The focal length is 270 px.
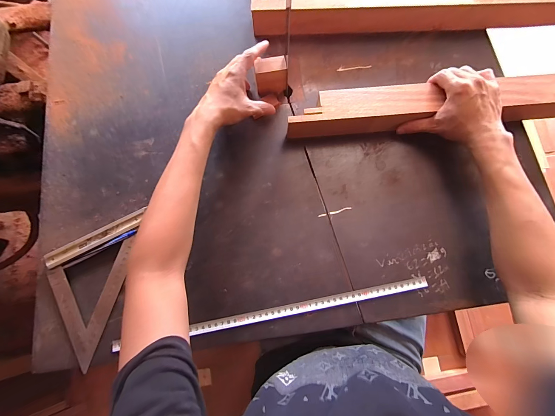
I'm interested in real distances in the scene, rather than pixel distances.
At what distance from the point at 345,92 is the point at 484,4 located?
0.33 m

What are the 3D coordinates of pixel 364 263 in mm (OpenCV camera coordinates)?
(142, 91, 437)

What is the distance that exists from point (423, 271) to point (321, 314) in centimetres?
17.9

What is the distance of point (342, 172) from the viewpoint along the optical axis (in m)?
0.47

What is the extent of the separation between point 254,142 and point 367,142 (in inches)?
8.10

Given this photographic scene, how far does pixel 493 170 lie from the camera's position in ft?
1.28

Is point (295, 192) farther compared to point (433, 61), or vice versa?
point (433, 61)

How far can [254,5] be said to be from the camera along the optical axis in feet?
1.61

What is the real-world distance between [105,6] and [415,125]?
2.169 feet

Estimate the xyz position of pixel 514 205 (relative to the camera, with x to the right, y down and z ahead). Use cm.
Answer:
(32.5, -0.4, 36.7)

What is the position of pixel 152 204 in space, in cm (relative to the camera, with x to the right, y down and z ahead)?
(-16.2, -0.5, 35.0)

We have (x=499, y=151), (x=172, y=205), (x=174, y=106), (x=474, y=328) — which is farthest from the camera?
(x=474, y=328)

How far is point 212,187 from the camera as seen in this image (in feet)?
1.52

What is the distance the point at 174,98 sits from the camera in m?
0.51

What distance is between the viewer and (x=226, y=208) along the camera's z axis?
1.500 feet

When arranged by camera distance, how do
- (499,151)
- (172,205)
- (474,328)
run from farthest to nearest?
(474,328)
(499,151)
(172,205)

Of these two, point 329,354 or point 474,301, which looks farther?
point 474,301

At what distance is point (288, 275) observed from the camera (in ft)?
1.42

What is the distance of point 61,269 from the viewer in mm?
424

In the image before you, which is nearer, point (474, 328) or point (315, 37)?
point (315, 37)

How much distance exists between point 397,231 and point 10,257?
1.48m

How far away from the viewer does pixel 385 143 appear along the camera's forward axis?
1.594ft

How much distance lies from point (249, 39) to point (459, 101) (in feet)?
1.30
